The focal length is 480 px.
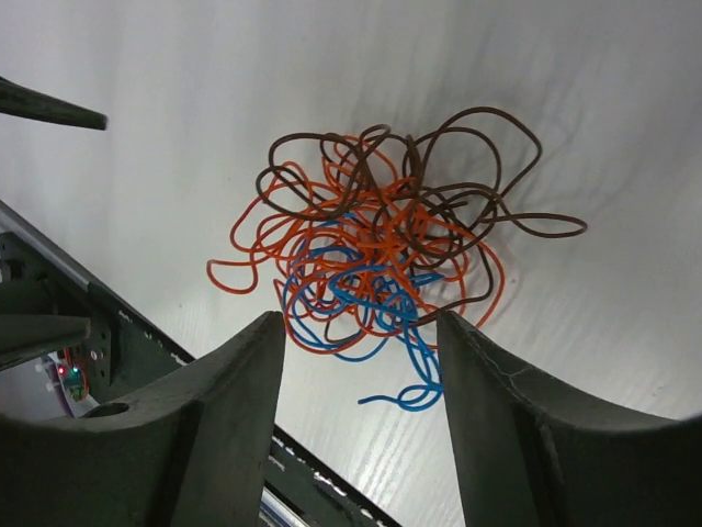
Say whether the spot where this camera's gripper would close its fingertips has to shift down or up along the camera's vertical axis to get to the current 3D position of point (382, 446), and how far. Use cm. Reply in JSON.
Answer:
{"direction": "down", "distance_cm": 8.3}

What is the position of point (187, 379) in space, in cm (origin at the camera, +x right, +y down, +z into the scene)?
(-3.1, 2.2, 9.0)

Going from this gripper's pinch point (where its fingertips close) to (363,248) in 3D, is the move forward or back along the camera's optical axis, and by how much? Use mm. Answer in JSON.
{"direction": "forward", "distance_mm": 66}

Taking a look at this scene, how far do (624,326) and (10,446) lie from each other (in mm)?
190

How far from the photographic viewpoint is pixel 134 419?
0.216 feet

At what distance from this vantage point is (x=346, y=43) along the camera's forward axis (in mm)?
218

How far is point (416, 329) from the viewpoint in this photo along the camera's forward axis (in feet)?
0.740

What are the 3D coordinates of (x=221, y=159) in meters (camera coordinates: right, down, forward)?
(-0.077, -0.062, 0.283)

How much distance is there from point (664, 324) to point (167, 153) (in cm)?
29.0

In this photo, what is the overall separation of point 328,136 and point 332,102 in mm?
16

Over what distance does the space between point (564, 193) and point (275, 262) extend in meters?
0.158

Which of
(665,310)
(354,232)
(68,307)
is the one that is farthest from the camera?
(68,307)

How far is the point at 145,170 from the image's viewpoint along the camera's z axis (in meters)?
0.330

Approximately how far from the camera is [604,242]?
0.569 ft

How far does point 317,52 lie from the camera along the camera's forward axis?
0.747 ft

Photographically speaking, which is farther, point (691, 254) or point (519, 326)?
point (519, 326)

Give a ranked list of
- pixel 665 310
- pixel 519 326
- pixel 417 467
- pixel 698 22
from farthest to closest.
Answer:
1. pixel 417 467
2. pixel 519 326
3. pixel 665 310
4. pixel 698 22

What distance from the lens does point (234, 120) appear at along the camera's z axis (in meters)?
0.269

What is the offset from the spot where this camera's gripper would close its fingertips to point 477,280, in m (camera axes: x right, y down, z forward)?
(0.053, -0.010, 0.056)

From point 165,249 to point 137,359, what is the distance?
111 millimetres

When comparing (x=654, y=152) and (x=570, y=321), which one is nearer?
(x=654, y=152)

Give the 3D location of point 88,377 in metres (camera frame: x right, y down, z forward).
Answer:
(-0.241, 0.104, 0.438)

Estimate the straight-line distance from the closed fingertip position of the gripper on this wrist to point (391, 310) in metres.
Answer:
0.075

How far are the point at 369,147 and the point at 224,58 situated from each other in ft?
0.353

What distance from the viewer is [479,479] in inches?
3.39

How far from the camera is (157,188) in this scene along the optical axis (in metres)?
0.326

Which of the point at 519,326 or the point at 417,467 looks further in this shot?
the point at 417,467
